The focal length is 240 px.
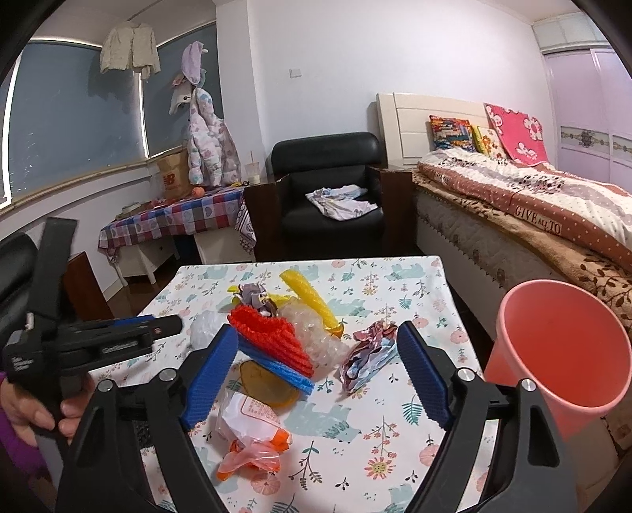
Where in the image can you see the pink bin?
[561,346]

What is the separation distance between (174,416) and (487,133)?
2.263 metres

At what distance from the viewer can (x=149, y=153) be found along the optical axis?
5.859ft

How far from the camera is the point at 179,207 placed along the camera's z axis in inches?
50.44

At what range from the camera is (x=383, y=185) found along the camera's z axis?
46.63 inches

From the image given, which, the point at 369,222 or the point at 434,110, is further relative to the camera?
the point at 434,110

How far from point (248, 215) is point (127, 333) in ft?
3.995

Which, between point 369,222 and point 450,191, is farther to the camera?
point 369,222

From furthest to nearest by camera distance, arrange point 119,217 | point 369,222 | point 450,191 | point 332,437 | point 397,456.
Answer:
point 119,217
point 369,222
point 450,191
point 332,437
point 397,456

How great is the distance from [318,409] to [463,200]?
0.876 metres

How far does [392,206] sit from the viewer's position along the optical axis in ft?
4.030

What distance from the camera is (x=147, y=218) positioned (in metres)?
1.302

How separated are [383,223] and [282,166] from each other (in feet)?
2.886

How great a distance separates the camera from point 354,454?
144mm

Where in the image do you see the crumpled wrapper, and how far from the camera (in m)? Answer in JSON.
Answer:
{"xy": [366, 356], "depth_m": 0.214}

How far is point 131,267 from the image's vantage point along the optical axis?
1504 millimetres

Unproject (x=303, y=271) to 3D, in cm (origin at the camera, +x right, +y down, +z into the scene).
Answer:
(-2.3, 1.9, 42.0)

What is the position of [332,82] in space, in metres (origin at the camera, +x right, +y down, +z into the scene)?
(0.119, -1.402, 1.541)

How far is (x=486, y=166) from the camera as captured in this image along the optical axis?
894 millimetres
